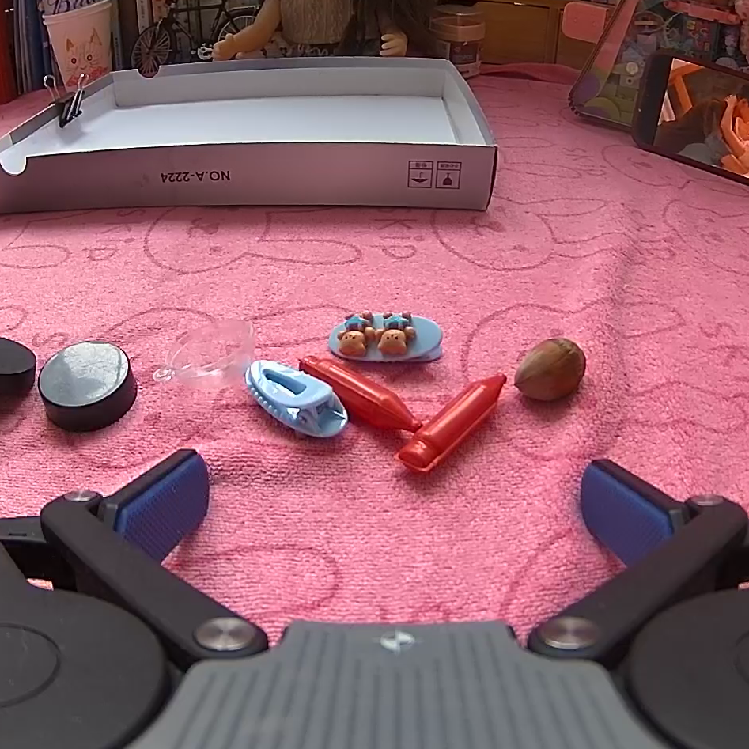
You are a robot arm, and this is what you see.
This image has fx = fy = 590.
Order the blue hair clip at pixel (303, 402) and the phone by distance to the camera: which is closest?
the blue hair clip

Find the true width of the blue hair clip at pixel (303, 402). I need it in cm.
1.6 centimeters

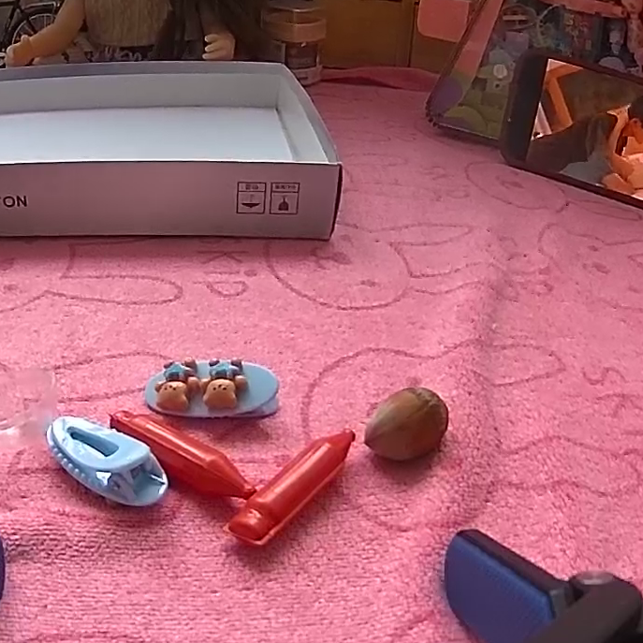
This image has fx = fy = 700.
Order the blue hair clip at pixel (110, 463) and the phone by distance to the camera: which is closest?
the blue hair clip

